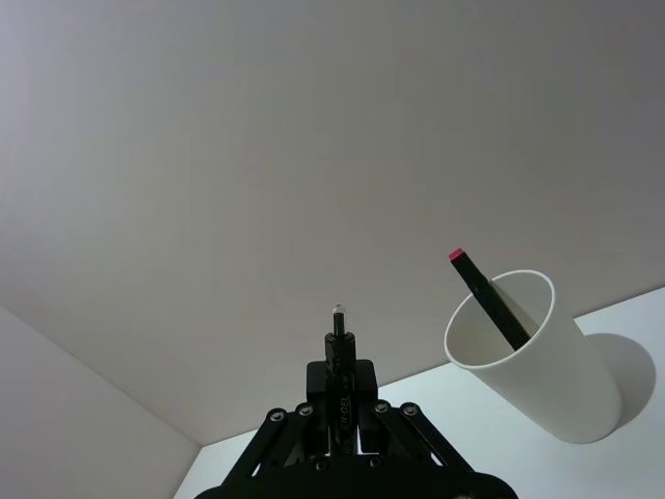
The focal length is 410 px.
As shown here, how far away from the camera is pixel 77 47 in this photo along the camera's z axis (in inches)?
14.54

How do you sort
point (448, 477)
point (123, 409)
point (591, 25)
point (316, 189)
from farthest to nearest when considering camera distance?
1. point (123, 409)
2. point (316, 189)
3. point (591, 25)
4. point (448, 477)

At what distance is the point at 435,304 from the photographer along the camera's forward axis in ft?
1.386

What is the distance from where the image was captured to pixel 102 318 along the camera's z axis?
0.657 m

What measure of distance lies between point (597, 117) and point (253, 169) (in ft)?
0.932

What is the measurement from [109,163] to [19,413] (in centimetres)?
45.5

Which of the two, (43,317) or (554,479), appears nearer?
(554,479)

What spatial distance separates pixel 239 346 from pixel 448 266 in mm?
328

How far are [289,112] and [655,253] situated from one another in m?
0.315

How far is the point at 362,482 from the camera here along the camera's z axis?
10.5 cm

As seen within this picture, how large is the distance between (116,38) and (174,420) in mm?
710

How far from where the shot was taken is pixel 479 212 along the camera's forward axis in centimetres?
34.7

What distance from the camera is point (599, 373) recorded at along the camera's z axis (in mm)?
274

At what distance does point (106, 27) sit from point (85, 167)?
169 mm

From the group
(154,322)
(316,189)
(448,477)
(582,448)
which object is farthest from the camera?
(154,322)

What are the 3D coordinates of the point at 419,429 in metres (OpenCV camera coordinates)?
(0.029, 0.059, 0.134)

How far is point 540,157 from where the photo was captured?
0.999 feet

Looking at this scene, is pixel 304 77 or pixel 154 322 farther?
pixel 154 322

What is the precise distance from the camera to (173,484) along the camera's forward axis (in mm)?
724

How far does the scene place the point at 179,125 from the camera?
389 millimetres

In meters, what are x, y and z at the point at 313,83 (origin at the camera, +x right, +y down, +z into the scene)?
(-0.014, -0.133, 0.327)

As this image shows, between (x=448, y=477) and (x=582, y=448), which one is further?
(x=582, y=448)

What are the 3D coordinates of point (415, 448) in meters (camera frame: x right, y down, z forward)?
(0.027, 0.063, 0.129)
